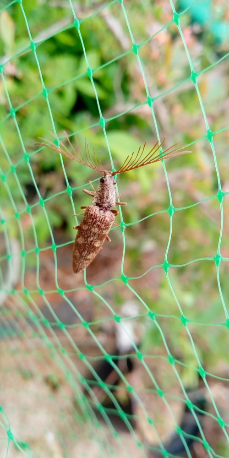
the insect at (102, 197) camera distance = 12 centimetres.
